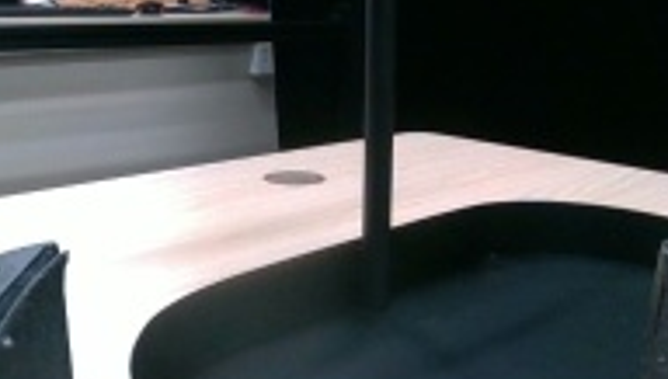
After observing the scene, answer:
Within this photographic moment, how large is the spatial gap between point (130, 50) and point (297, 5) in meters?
0.34

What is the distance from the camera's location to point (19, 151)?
1407mm

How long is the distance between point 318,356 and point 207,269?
0.409ft

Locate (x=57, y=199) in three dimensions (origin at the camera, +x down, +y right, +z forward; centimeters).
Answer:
(0.7, -19.5, 51.9)

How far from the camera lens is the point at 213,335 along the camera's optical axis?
0.895ft

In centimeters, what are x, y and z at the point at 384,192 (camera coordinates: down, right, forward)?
(0.2, 2.0, 31.4)

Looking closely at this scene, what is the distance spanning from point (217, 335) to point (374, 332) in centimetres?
6.8

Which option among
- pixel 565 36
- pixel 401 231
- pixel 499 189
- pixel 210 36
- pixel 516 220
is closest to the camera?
pixel 401 231

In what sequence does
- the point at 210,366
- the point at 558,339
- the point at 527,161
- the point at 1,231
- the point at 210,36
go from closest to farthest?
the point at 210,366 → the point at 558,339 → the point at 1,231 → the point at 527,161 → the point at 210,36

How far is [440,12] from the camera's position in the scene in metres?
1.27

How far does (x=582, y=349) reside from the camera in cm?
30.1

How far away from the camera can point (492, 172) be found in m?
0.63

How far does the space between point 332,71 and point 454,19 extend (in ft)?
1.15

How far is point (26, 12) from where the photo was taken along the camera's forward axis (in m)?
1.48

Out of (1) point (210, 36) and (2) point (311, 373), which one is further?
(1) point (210, 36)

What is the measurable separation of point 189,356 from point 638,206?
1.241 ft

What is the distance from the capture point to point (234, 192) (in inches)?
21.14

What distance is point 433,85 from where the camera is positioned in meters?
1.30

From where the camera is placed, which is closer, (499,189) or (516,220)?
(516,220)

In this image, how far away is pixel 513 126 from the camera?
1170 mm

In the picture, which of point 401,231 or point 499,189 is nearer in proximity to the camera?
point 401,231

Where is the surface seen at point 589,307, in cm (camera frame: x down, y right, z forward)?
(5.3, 11.4, 34.3)

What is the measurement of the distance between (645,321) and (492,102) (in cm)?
89.8
